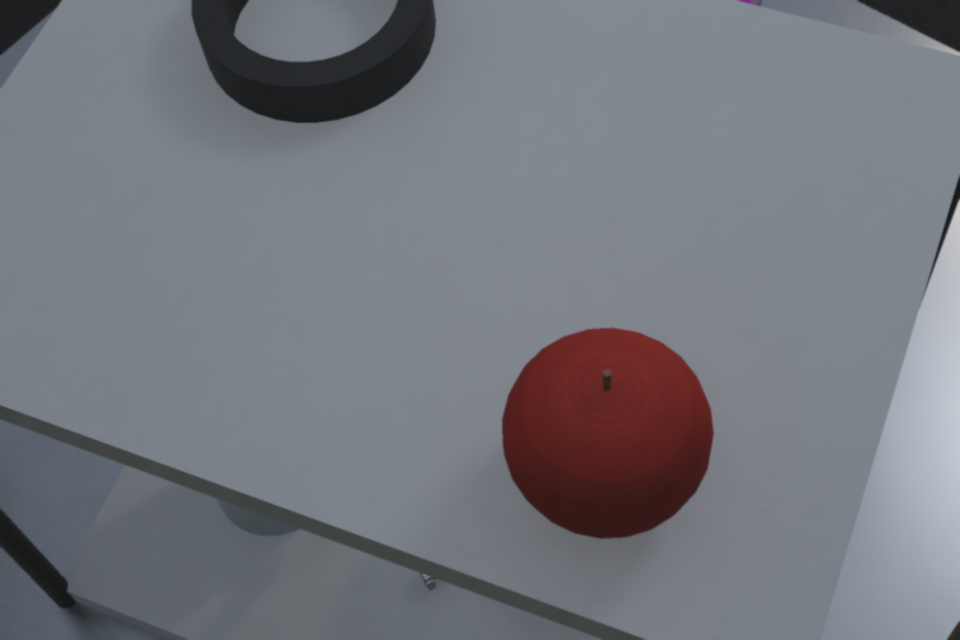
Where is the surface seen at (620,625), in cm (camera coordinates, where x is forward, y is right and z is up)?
(49.7, 4.8, -10.4)

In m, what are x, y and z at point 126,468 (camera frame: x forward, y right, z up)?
(0.856, -0.207, -0.087)

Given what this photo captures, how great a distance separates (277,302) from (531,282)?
0.326 feet

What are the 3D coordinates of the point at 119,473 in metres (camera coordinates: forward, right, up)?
(0.875, -0.215, -0.092)

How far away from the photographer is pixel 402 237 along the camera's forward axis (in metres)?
0.582

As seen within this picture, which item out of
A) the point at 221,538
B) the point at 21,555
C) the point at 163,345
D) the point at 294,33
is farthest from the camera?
the point at 221,538

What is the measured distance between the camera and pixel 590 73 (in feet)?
2.023

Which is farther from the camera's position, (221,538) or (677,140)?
(221,538)

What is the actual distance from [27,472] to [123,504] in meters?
0.076

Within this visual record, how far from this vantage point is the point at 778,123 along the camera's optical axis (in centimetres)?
59.7

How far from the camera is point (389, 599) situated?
31.68 inches

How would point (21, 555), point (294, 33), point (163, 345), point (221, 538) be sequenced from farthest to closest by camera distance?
point (221, 538)
point (21, 555)
point (294, 33)
point (163, 345)

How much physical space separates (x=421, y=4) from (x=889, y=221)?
21.0 cm

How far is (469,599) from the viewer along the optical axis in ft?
2.629

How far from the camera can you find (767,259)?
1.853 ft

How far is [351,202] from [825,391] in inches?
7.92

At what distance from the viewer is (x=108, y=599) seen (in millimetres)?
817

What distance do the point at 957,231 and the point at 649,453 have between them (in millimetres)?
524

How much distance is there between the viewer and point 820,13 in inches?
39.84

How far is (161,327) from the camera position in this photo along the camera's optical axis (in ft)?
1.868

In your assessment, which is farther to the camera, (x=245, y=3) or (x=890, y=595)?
(x=890, y=595)

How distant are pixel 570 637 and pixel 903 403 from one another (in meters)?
0.245
